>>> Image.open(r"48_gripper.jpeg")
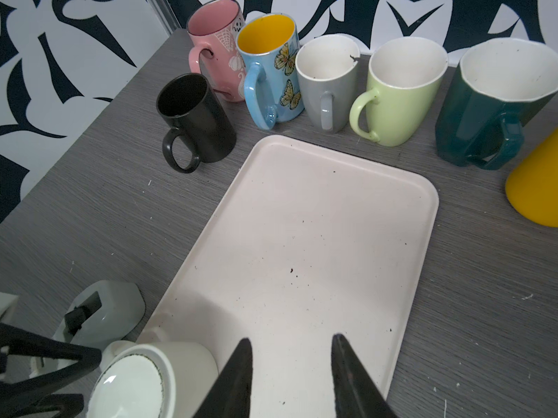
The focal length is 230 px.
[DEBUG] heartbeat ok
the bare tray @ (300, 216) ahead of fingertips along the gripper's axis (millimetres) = 221
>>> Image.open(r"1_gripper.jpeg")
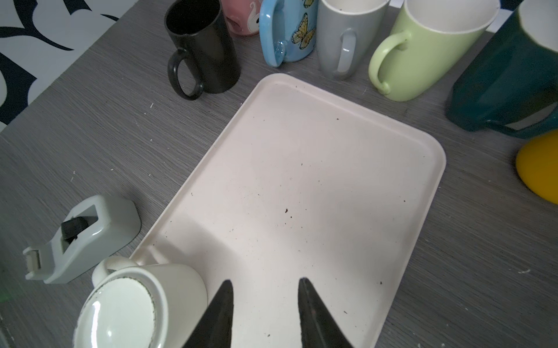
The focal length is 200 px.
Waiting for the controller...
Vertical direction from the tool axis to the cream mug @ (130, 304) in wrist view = down
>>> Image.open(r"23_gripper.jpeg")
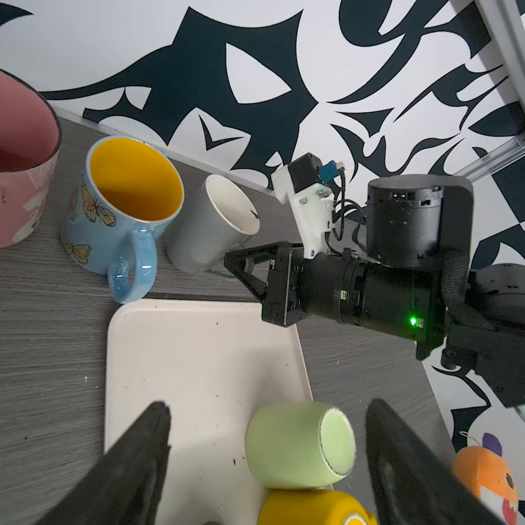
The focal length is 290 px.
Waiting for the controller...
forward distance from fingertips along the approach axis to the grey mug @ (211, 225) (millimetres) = 230
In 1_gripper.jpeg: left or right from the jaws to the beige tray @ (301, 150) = right
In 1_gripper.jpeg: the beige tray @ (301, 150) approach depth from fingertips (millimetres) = 196
